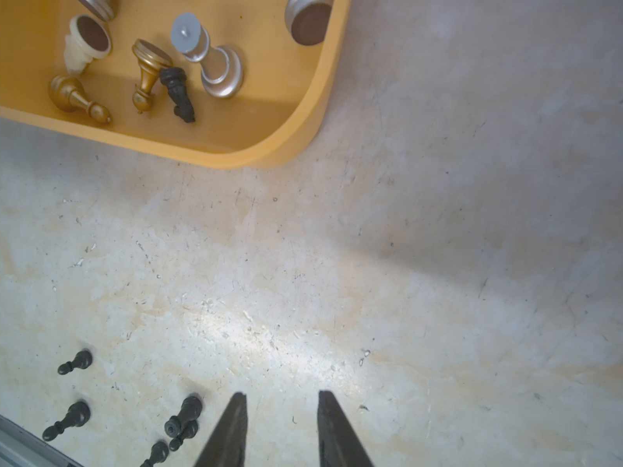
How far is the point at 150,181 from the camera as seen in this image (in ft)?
0.642

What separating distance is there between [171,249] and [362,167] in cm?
15.3

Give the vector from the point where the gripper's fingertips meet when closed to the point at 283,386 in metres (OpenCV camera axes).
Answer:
(-0.012, 0.051, 0.095)

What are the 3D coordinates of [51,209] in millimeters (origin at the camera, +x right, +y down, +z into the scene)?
(-237, -21, 214)

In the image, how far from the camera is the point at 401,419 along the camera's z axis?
0.176 metres

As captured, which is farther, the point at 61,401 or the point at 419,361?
the point at 61,401

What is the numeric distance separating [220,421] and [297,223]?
122mm

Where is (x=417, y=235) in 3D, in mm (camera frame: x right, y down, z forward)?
(63, 2, 168)

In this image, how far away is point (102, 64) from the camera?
7.61 inches

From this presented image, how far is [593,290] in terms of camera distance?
0.512ft

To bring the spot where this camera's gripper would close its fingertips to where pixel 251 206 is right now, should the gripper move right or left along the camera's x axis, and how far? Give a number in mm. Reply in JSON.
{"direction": "left", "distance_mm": 34}

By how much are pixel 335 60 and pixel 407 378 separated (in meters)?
0.173

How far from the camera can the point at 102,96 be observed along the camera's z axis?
0.195 meters

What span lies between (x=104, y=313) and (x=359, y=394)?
0.221 meters

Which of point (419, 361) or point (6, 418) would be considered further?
point (6, 418)

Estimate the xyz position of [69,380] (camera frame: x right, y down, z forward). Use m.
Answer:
(-0.234, 0.132, 0.223)

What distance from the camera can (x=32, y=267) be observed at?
0.729ft

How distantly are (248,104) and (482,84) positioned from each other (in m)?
0.137

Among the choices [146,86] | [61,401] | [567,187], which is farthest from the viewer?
[61,401]

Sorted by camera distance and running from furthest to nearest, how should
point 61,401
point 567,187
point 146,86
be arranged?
point 61,401 > point 146,86 > point 567,187

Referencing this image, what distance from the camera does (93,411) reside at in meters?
0.221

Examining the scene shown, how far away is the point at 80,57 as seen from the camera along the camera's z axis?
7.20 inches

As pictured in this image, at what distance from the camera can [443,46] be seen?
16.0cm

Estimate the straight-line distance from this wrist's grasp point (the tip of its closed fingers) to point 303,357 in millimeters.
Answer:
96

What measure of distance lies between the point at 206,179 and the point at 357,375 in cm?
16.7

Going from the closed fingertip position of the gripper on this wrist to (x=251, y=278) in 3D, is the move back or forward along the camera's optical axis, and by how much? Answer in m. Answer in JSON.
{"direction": "forward", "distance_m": 0.094}
